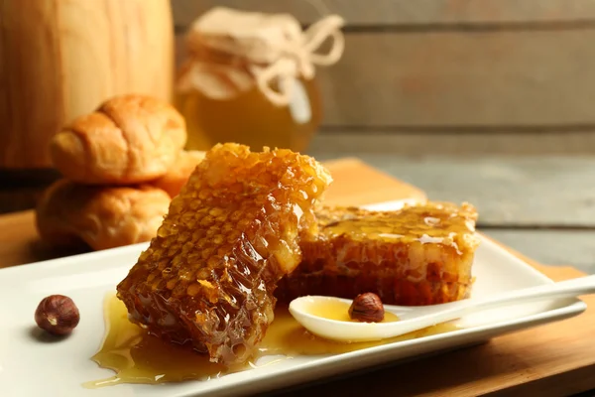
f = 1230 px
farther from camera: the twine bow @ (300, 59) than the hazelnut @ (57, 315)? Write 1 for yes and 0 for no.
1
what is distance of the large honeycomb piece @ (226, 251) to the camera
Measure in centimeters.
It's 46 centimeters away.
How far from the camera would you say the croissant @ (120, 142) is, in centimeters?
56 centimeters, roughly.
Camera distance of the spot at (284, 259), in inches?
Somewhere near 18 inches.
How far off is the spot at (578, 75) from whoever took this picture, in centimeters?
That's 81 centimeters.
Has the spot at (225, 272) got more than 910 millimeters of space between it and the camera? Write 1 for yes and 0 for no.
0
